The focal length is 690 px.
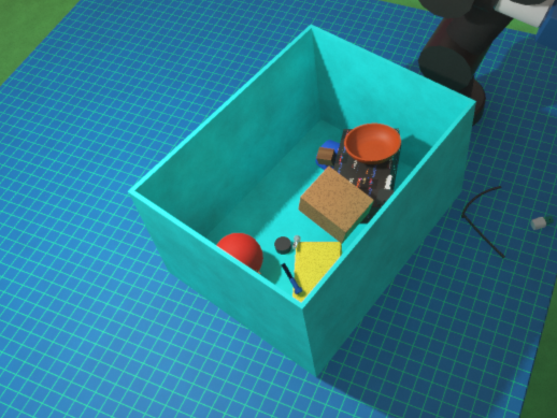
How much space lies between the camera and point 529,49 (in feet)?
4.31

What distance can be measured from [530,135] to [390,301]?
1.352ft

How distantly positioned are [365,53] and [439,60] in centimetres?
14.2

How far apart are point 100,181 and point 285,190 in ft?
1.09

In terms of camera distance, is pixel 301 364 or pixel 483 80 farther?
pixel 483 80

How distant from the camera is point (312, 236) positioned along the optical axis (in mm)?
1128

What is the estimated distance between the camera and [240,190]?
116.7cm

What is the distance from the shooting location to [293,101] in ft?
3.81

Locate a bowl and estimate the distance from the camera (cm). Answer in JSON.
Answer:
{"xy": [372, 143], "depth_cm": 107.3}

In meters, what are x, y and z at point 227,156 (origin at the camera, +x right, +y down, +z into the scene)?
(-0.079, -0.082, 1.085)

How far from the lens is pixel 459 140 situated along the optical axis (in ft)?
3.26

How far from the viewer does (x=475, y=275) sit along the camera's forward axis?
105.4cm

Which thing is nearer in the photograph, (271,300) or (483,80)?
(271,300)

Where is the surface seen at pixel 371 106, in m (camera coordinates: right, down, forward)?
(0.154, -0.169, 1.136)

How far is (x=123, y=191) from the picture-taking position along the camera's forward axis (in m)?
1.23

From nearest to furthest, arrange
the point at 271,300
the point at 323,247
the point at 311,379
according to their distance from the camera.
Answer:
the point at 271,300 < the point at 311,379 < the point at 323,247

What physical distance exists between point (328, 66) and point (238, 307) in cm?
42.4

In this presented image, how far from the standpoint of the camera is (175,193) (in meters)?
1.03

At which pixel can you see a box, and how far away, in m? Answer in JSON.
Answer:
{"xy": [334, 204], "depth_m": 0.954}
